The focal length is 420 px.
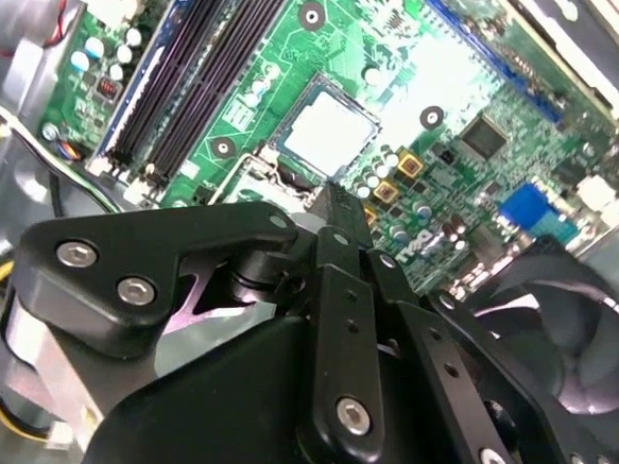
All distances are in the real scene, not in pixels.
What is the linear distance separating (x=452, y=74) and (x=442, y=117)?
2.0 cm

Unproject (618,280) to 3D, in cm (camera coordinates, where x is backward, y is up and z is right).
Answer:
(-18.6, -2.2, 13.8)

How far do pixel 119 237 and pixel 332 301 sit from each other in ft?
0.147

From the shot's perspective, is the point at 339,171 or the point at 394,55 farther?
the point at 339,171

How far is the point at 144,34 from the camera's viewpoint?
0.181 m

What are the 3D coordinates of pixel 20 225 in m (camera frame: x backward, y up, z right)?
(-0.247, 0.004, -0.172)

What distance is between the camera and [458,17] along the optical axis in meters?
0.173

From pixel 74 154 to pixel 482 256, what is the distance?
0.702 ft

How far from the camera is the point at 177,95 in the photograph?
7.70 inches

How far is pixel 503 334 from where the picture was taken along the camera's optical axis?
18.0cm

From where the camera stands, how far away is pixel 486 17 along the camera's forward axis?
0.467 ft

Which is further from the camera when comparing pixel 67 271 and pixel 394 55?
pixel 394 55

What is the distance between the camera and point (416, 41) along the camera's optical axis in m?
0.192

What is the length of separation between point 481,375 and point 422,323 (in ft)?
0.084

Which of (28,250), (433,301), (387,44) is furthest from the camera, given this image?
(387,44)

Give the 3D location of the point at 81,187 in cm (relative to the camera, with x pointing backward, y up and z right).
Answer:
(-22.0, 2.4, -12.1)

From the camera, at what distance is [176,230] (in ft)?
0.302

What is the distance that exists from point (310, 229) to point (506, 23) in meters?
0.089

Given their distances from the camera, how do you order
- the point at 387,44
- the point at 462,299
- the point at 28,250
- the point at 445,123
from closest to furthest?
the point at 28,250 < the point at 387,44 < the point at 445,123 < the point at 462,299

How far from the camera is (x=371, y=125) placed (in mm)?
207

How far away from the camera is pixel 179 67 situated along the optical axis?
0.619 feet

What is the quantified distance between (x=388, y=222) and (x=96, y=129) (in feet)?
0.529

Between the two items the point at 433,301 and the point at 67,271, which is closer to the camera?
the point at 67,271
